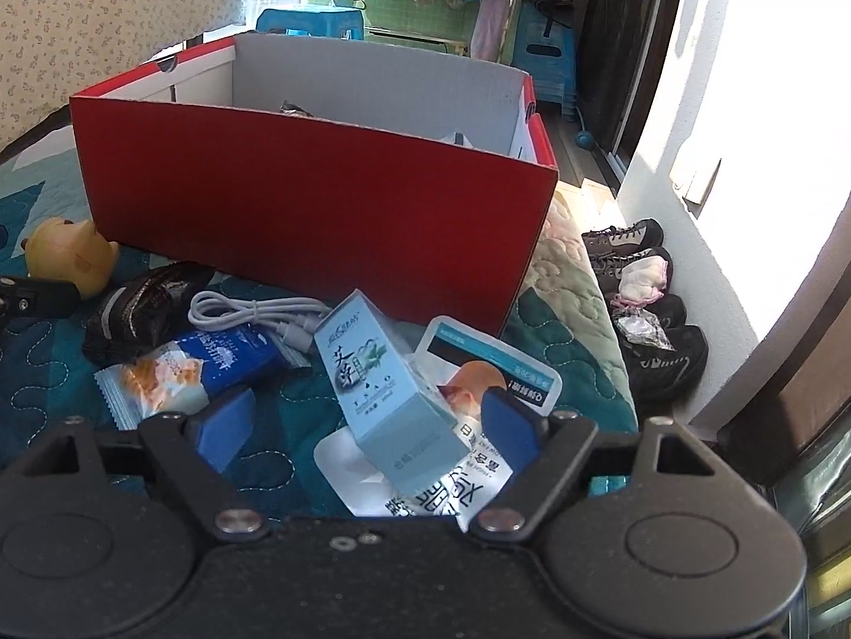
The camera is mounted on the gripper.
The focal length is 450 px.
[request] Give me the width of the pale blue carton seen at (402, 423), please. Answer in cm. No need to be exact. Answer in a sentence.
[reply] The width of the pale blue carton seen at (402, 423) is 3 cm.
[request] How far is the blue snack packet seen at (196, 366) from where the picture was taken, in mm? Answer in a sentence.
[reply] Looking through the camera, the blue snack packet seen at (196, 366) is about 191 mm away.
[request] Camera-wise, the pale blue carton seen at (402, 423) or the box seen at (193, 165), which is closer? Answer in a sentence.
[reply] From the camera's viewpoint, the closer of the pale blue carton seen at (402, 423) and the box seen at (193, 165) is the pale blue carton.
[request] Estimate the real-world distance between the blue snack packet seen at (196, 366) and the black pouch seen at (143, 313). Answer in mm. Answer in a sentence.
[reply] The direct distance between the blue snack packet seen at (196, 366) and the black pouch seen at (143, 313) works out to 36 mm.
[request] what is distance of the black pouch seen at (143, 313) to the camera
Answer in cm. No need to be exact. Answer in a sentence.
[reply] The camera is separated from the black pouch seen at (143, 313) by 19 cm.
